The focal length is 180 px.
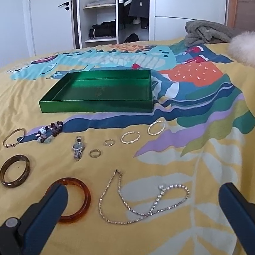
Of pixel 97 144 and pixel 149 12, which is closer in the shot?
pixel 97 144

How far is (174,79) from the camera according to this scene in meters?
0.549

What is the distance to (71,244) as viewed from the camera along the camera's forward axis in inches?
7.53

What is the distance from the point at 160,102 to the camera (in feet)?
1.482

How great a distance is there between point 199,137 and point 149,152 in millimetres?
102

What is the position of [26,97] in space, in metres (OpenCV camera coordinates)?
(-0.359, -0.107, 0.557)

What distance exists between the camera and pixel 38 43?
7.364ft

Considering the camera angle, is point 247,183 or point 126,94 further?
point 126,94

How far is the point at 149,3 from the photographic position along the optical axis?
1.386 m

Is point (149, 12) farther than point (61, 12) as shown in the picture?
No

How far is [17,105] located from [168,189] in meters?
0.539

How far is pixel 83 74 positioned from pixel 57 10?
6.374 ft

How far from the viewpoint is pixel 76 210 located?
0.236 meters

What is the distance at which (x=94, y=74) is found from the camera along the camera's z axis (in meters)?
0.609

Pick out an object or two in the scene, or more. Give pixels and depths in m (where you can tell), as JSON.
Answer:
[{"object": "wristwatch", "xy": [78, 147], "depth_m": 0.337}, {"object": "silver chain necklace", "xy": [150, 213]}, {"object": "empty green tray", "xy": [99, 108], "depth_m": 0.433}, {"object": "amber bangle", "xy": [75, 200]}, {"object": "grey garment", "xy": [204, 33], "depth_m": 0.783}, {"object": "dark brown bangle", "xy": [14, 170]}]

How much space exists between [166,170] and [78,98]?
1.140ft

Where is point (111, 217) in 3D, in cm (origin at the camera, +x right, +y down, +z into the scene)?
(-2.4, 12.2, 22.5)

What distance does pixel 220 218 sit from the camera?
18.7 centimetres
